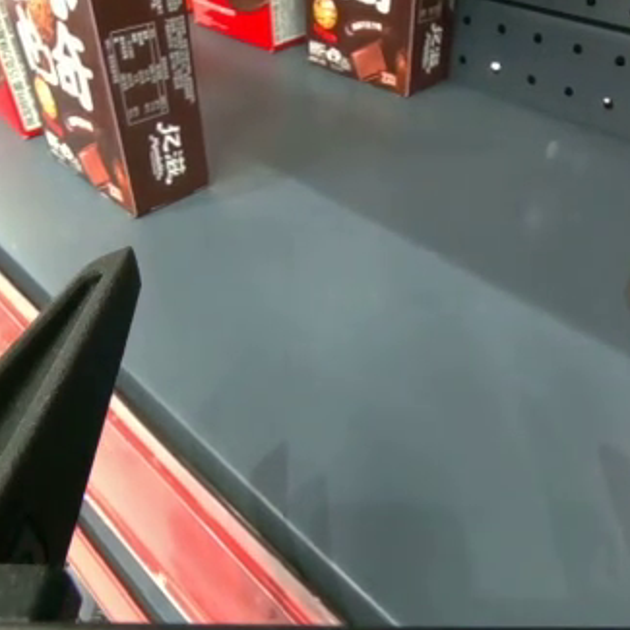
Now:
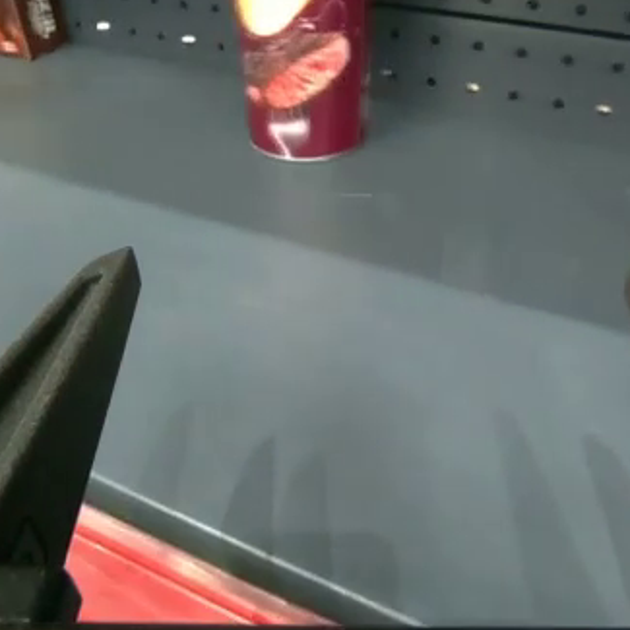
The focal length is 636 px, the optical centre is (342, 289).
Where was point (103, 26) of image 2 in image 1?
[495, 66]
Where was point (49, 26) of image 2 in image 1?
[434, 60]
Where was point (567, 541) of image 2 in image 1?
out of view
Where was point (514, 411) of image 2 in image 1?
out of view
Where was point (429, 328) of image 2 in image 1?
out of view
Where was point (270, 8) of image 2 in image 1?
out of view
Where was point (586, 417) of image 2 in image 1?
out of view
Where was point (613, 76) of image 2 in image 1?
out of view
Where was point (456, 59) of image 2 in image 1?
out of view
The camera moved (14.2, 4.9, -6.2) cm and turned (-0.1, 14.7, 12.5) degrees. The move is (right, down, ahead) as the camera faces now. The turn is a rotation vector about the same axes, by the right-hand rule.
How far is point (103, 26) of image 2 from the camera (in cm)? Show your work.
In image 1: (495, 66)
Lens distortion: small
With the camera's turn undone = (495, 66) rotated by (0.1, -14.7, -12.5) degrees = (280, 59)
Disparity in x = 280 - 103 = 177 px
Pixels from centre = 280 - 342 = -62 px
Depth = (focal length * move right - pixels from centre * move ahead) / disparity = (636 * 14.2 - (-62) * (-6.2)) / 177 = (9031.2 - 384.4) / 177 = 8646.8 / 177 = 48.9 cm
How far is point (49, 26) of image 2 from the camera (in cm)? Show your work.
In image 1: (434, 60)
Lens distortion: small
With the camera's turn undone = (434, 60) rotated by (0.1, -14.7, -12.5) degrees = (219, 61)
Disparity in x = 219 - 49 = 170 px
Pixels from centre = 219 - 342 = -123 px
Depth = (focal length * move right - pixels from centre * move ahead) / disparity = (636 * 14.2 - (-123) * (-6.2)) / 170 = (9031.2 - 762.6) / 170 = 8268.6 / 170 = 48.6 cm
